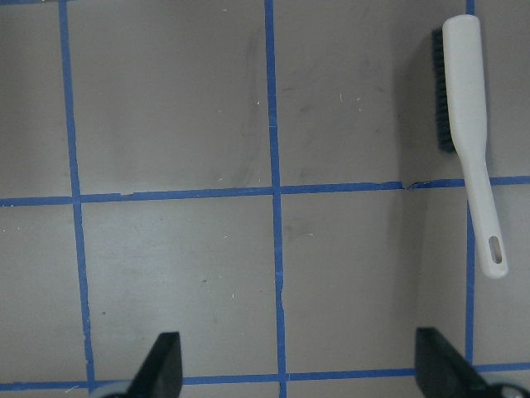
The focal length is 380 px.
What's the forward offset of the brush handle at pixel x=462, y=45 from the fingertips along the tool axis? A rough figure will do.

0.27 m

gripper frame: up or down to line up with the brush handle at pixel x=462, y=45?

up

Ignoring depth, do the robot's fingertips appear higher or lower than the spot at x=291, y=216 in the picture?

lower

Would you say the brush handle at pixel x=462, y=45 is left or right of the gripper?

right

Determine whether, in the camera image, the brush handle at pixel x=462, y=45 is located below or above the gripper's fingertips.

above

